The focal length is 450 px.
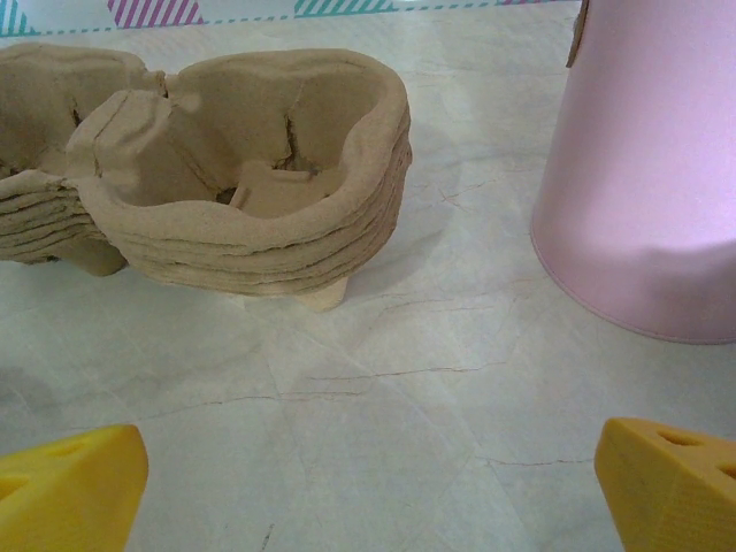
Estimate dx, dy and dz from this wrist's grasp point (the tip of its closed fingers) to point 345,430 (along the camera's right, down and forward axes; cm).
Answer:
(-0.7, 1.8, 6.5)

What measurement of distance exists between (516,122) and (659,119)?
14.6cm

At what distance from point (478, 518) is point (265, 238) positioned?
0.106 metres

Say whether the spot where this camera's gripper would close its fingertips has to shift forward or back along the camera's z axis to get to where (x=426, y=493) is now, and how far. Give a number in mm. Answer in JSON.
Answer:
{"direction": "forward", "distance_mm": 50}

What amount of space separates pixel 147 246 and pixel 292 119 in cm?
8.6

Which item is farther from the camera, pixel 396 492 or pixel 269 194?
pixel 269 194

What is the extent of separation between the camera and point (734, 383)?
15.4 cm

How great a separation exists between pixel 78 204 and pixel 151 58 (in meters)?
0.258

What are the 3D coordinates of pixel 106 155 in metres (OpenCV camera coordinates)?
(-0.092, -0.044, 0.161)

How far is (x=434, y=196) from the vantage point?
22.6 centimetres

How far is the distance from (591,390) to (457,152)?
14.2 cm

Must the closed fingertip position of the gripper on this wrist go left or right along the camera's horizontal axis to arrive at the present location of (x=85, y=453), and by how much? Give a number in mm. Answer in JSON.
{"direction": "left", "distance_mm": 49}

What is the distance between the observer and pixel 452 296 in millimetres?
188

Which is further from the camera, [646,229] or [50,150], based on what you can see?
[50,150]

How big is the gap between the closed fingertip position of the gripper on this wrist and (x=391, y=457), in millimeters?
64

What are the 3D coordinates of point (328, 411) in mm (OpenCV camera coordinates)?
(-12, 48, 163)

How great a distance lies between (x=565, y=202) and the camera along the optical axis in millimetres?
165

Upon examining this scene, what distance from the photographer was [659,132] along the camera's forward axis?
120 mm

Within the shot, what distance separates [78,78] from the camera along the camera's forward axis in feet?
0.678

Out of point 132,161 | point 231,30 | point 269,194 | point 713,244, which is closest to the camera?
point 713,244

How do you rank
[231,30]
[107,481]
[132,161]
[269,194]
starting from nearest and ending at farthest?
[107,481] < [132,161] < [269,194] < [231,30]

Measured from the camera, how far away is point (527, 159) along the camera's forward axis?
0.236m

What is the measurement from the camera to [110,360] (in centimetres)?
18.5

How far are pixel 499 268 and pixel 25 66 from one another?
236mm

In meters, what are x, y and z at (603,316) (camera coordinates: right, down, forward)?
(0.093, 0.015, 0.174)

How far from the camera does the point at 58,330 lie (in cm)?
19.8

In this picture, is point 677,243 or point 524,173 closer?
point 677,243
